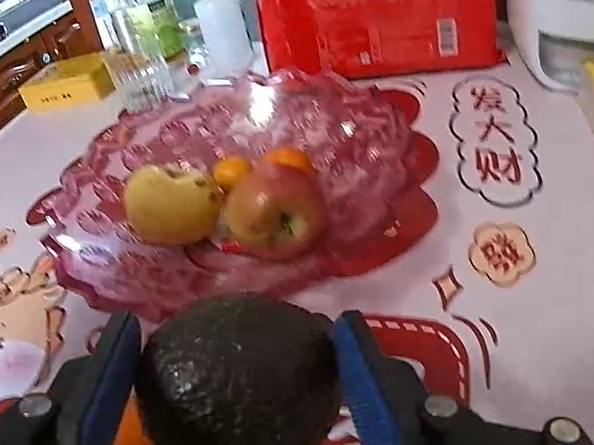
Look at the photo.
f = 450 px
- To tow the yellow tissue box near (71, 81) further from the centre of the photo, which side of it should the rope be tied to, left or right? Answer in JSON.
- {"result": "left"}
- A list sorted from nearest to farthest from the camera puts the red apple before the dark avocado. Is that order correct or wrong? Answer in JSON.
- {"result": "wrong"}
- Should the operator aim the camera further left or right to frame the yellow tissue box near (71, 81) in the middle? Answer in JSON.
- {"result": "left"}
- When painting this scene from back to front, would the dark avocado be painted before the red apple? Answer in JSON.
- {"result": "no"}
